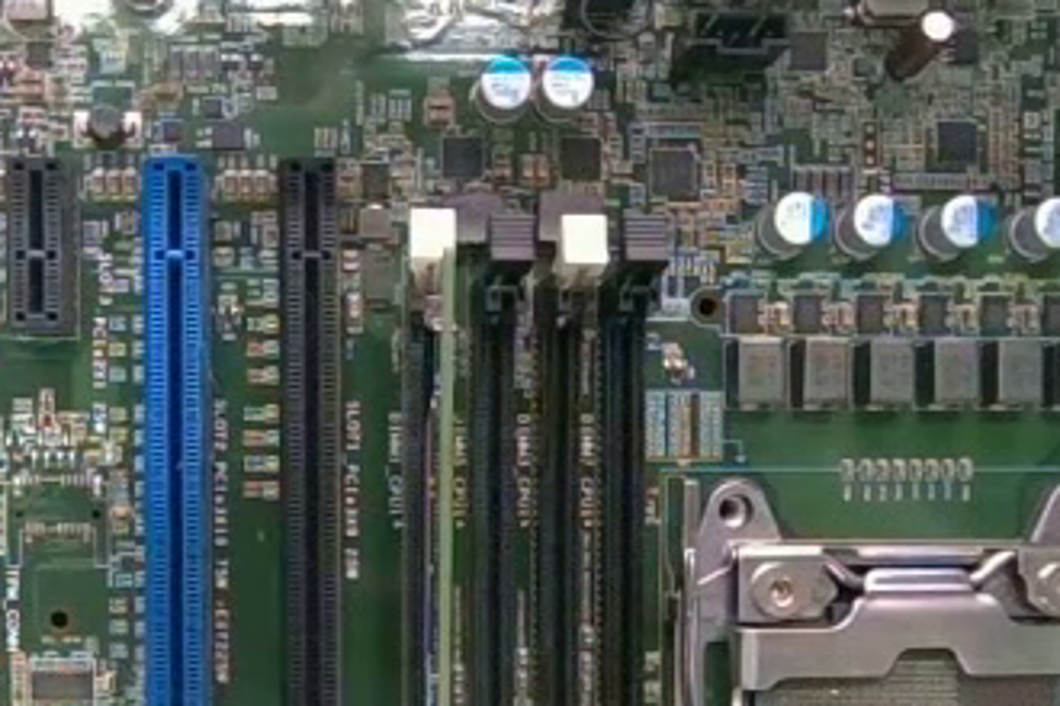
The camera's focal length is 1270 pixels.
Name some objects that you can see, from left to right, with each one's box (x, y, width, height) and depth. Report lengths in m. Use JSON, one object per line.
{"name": "black RAM slot", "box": [6, 157, 74, 180], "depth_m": 0.192}
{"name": "cylindrical capacitor", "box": [758, 193, 71, 67], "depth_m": 0.196}
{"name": "cylindrical capacitor", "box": [883, 10, 74, 73], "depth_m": 0.197}
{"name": "cylindrical capacitor", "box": [919, 196, 74, 64], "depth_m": 0.197}

